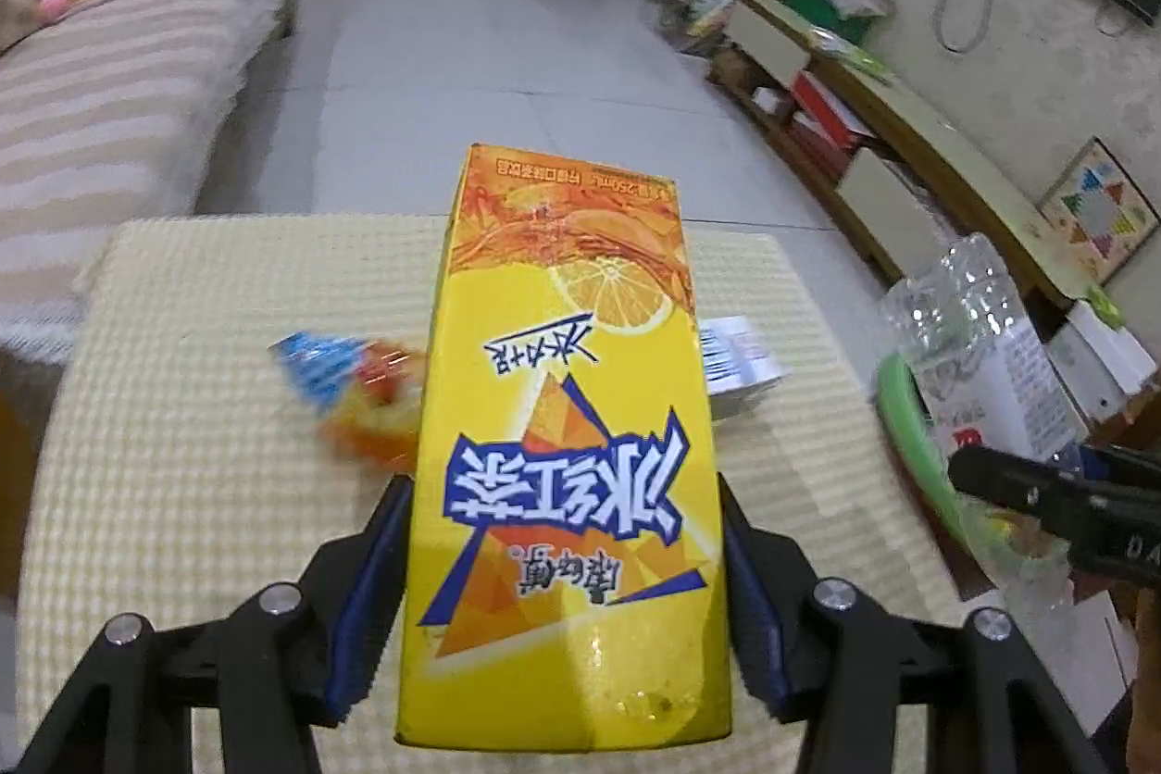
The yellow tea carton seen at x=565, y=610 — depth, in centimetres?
8.1
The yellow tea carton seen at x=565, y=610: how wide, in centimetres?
5.2
